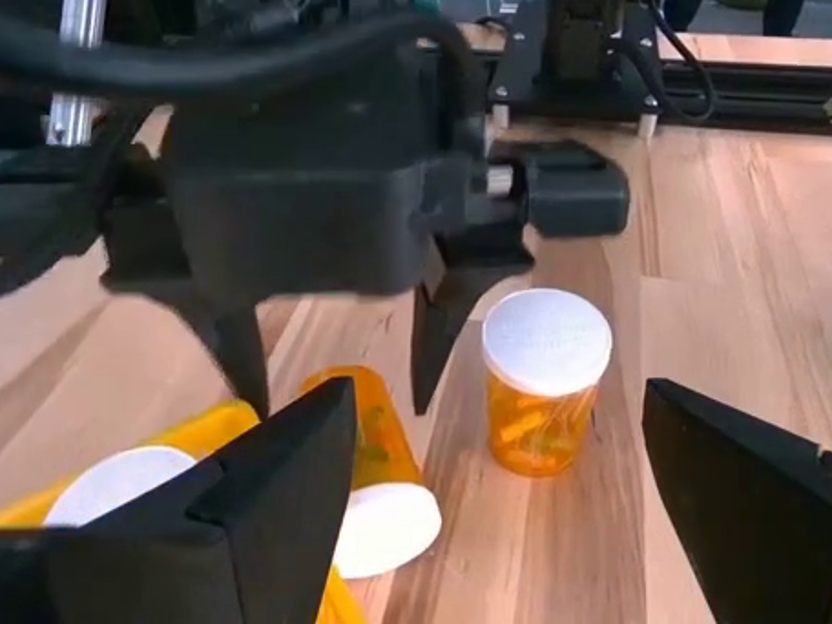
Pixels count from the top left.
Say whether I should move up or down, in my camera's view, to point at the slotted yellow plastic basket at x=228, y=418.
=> down
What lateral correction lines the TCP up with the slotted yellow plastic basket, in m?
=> left: 0.085
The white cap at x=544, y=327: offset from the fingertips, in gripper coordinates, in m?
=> right: 0.021, then down: 0.026, then forward: 0.095
